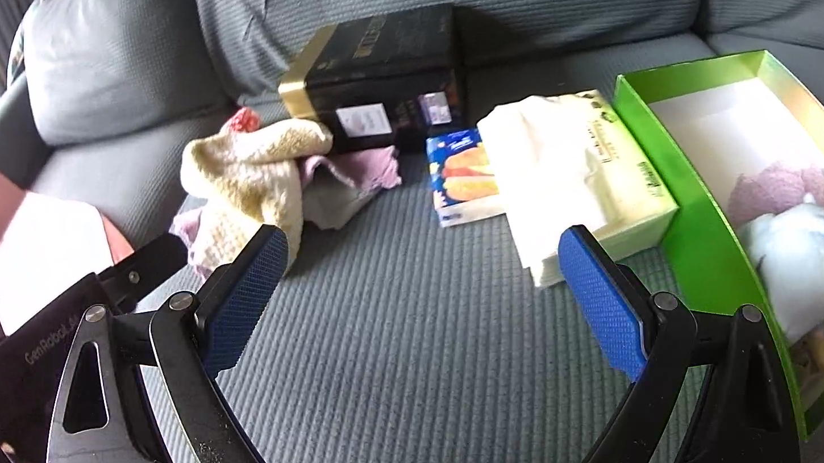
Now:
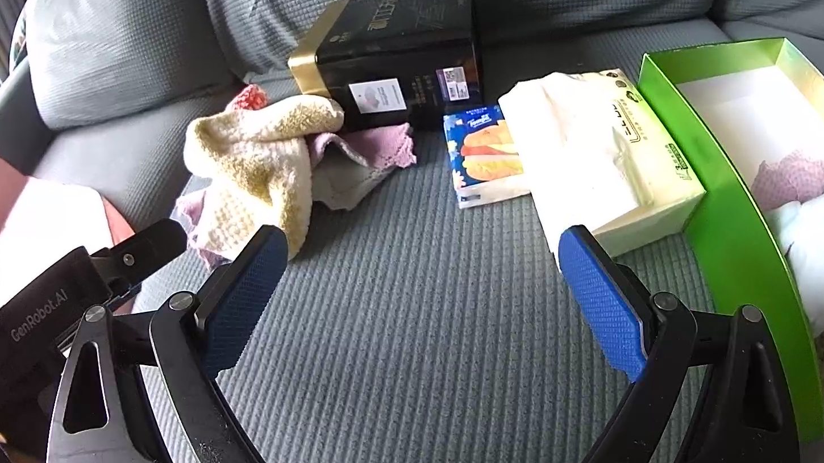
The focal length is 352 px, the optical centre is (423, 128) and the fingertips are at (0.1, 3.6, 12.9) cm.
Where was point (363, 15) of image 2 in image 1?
[350, 42]
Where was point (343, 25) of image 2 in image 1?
[330, 52]
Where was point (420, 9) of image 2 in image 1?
[403, 37]
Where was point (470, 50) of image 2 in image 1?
[450, 76]
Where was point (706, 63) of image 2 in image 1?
[682, 81]
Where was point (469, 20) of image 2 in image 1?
[449, 47]
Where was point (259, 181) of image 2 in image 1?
[253, 202]
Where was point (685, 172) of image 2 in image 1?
[656, 189]
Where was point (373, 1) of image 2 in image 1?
[359, 28]
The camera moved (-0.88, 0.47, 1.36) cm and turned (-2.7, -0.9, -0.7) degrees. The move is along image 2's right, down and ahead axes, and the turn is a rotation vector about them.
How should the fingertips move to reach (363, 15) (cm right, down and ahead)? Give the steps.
Match in image 1: (350, 42)
Lens distortion: small
Corrected for the turn = (350, 42) rotated by (2.7, 0.9, 0.7) degrees = (356, 24)
Shift in y = 24 − 15 = 9 px, too small to triangulate
Depth ≈ 29.4 cm
Right of the camera ≈ -5.2 cm
Down from the camera ≈ -10.0 cm
From the fingertips = (right, down, depth) − fingertips = (-5.2, -10.0, 29.4) − (0.1, 3.6, 12.9) = (-5.3, -13.6, 16.5) cm
Between the fingers? no
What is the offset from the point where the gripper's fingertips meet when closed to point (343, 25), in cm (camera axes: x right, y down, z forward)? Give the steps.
Match in image 1: (330, 52)
Lens distortion: small
Corrected for the turn = (330, 52) rotated by (2.7, 0.9, 0.7) degrees = (336, 34)
Shift in y = 34 − 25 = 9 px, too small to triangulate
Depth ≈ 28.9 cm
Right of the camera ≈ -6.9 cm
Down from the camera ≈ -8.9 cm
From the fingertips = (right, down, depth) − fingertips = (-6.9, -8.9, 28.9) − (0.1, 3.6, 12.9) = (-7.0, -12.5, 16.0) cm
Between the fingers? no
